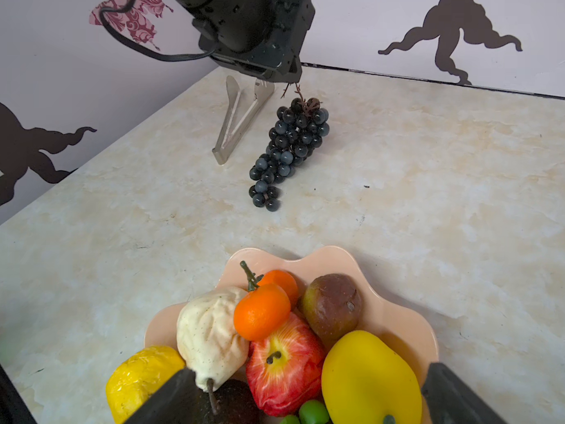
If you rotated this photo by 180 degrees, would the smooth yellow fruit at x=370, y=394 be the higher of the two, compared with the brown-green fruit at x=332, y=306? yes
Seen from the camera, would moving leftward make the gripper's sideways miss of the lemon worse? no
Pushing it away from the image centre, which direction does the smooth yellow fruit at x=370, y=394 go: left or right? right
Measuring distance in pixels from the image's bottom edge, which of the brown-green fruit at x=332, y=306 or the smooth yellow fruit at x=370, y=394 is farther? the brown-green fruit
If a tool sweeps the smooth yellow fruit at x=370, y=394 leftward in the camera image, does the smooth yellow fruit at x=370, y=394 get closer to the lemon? yes
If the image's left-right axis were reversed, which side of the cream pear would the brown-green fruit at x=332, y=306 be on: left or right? left
